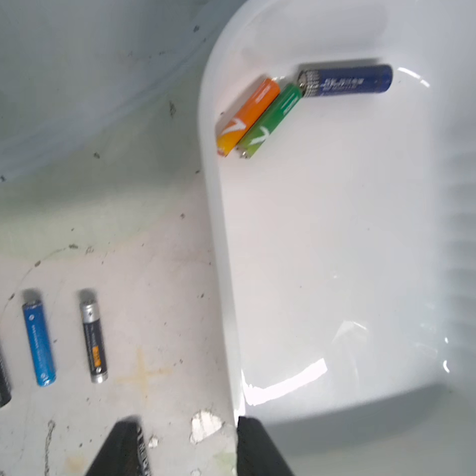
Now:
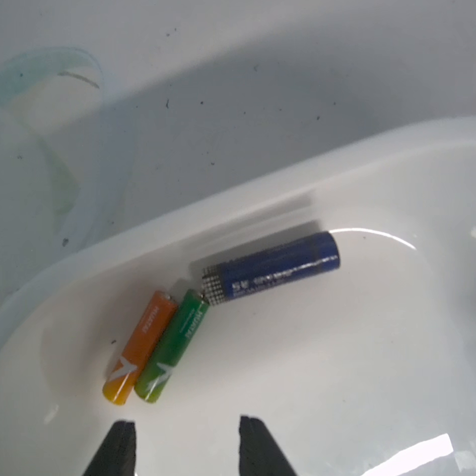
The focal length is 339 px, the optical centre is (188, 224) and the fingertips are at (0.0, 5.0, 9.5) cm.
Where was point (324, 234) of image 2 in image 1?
[384, 66]
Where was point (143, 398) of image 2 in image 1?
[241, 153]
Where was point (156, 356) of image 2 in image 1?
[260, 123]
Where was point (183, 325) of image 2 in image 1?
[283, 103]
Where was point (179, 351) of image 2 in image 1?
[276, 122]
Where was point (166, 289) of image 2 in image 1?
[273, 80]
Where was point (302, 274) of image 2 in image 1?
[366, 88]
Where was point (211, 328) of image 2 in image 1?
[296, 116]
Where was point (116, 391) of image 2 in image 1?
[224, 143]
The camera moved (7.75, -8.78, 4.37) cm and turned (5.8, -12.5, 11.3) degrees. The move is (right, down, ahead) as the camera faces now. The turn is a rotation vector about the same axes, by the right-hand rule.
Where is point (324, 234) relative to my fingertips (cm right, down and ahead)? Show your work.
Match in image 1: (384, 66)
Lens distortion: small
Corrected for the turn = (384, 66) rotated by (-5.8, 12.5, -11.3) degrees = (446, 39)
Parallax in y = 39 - 234 = -195 px
Pixels from centre = 39 - 224 = -185 px
Depth = (focal length · move down - pixels from centre · move ahead) / parallax = (339 · (-8.78) - (-185) · 4.37) / (-195) = (-2976.42 - (-808.45)) / (-195) = -2167.97 / (-195) = 11.1 cm
Right of the camera = (x - centre x) · depth / focal length = (324 - 188) · 11.1 / 339 = 4.5 cm
Down from the camera = (y - centre y) · depth / focal length = (234 - 224) · 11.1 / 339 = 0.3 cm
Offset = (right, down, depth) - fingertips = (4.5, 0.3, 11.1) - (0.0, 5.0, 9.5) = (4.5, -4.7, 1.6) cm
Between the fingers? no
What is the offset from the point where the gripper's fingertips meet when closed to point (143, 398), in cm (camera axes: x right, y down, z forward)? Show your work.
Match in image 1: (241, 153)
Lens distortion: small
Corrected for the turn = (241, 153) rotated by (-5.8, 12.5, -11.3) degrees = (306, 168)
Parallax in y = 168 - 398 = -230 px
Pixels from centre = 168 - 224 = -56 px
Depth = (focal length · move down - pixels from centre · move ahead) / parallax = (339 · (-8.78) - (-56) · 4.37) / (-230) = (-2976.42 - (-244.72)) / (-230) = -2731.7 / (-230) = 11.9 cm
Right of the camera ≈ -1.6 cm
Down from the camera ≈ 5.7 cm
Offset = (right, down, depth) - fingertips = (-1.6, 5.7, 11.9) - (0.0, 5.0, 9.5) = (-1.6, 0.7, 2.4) cm
Between the fingers? no
